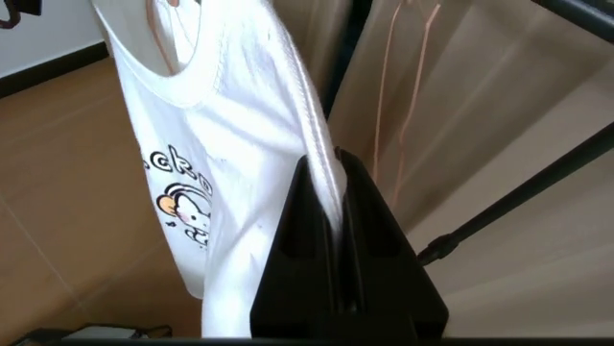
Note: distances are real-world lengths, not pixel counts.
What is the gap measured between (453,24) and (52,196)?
1465mm

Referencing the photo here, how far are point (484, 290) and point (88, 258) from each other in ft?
4.271

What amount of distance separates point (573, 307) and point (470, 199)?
0.989ft

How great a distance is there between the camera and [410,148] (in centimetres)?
74.6

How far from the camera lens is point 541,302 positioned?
0.686 metres

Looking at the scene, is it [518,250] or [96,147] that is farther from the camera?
[96,147]

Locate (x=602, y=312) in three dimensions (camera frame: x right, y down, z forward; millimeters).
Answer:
(588, 274, 597)

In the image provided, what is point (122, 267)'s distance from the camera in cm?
111.8

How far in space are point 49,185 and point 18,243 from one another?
0.800ft

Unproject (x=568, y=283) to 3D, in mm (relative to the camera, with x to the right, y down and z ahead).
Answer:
(535, 222, 613)

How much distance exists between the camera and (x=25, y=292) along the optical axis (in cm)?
101.8

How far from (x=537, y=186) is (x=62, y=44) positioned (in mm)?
1887

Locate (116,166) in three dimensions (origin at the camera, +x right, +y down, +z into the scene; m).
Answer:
(-0.808, -0.029, 1.315)

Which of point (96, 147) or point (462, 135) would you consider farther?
point (96, 147)

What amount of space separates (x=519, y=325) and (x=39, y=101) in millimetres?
2011

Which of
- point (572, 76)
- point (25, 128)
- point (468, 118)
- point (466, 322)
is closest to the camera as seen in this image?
point (572, 76)

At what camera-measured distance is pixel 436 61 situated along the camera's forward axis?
0.566 metres

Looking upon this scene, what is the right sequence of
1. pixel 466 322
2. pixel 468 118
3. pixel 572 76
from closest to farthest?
pixel 572 76
pixel 468 118
pixel 466 322

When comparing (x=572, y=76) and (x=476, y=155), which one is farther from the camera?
(x=476, y=155)

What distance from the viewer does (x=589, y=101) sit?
0.422m

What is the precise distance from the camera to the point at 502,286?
753 millimetres

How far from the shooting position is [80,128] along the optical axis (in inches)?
54.17

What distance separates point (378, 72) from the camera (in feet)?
2.263
